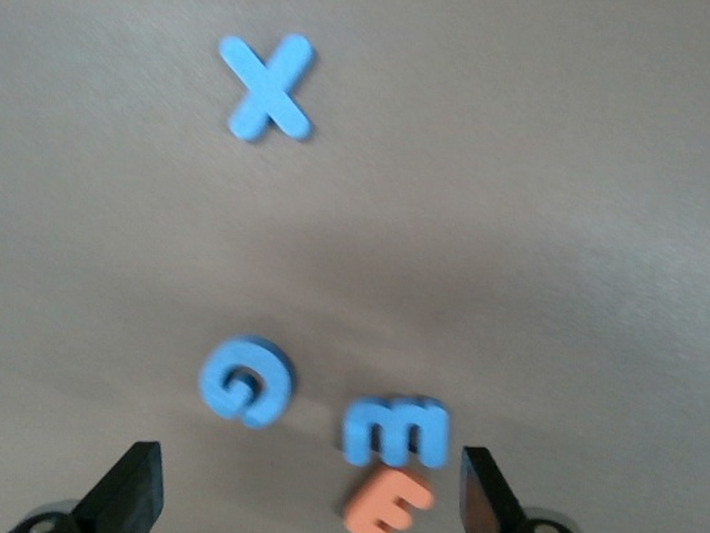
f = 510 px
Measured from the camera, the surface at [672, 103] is 7 inches away.
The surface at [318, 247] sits 7 inches from the camera.
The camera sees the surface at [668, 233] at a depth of 7 inches.
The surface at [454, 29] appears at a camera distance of 7 inches.
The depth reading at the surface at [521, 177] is 7 inches.
